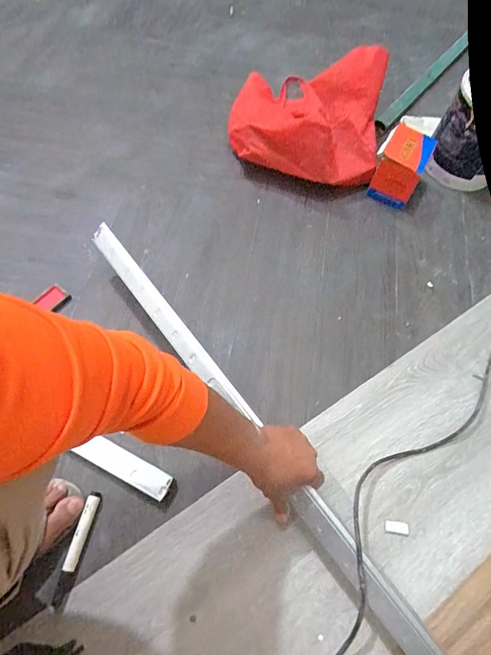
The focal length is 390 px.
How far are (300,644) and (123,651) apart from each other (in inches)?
9.18

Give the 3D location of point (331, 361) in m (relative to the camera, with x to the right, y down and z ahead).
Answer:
(0.157, 0.063, 0.706)

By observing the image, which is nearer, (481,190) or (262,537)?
(262,537)

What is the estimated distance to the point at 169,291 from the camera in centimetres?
75.9

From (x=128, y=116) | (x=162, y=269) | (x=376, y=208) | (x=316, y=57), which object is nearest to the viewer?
(x=162, y=269)

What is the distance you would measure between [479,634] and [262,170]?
89.7 centimetres

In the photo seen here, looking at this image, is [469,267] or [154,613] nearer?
[154,613]

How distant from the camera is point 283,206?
2.809 ft

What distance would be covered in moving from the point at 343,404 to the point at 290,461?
19.8 centimetres

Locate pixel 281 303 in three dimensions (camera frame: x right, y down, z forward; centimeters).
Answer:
(7.0, -4.7, 75.3)

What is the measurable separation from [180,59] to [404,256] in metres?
0.84

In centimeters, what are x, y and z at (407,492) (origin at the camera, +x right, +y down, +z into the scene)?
(25.5, 25.9, 61.0)

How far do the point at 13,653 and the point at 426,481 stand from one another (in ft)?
1.87

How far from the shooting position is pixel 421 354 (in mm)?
720

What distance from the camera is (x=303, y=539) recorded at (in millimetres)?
568

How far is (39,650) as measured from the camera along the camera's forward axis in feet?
1.26

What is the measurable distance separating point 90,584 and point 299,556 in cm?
29.3

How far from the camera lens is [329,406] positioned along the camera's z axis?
2.198ft

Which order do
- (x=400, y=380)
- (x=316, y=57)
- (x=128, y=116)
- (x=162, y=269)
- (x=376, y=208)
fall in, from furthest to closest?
(x=316, y=57), (x=128, y=116), (x=376, y=208), (x=162, y=269), (x=400, y=380)

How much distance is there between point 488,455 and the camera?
25.21 inches

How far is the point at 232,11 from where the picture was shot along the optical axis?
1.18 m

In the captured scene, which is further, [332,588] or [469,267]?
[469,267]

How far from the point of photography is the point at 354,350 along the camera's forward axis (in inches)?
28.23
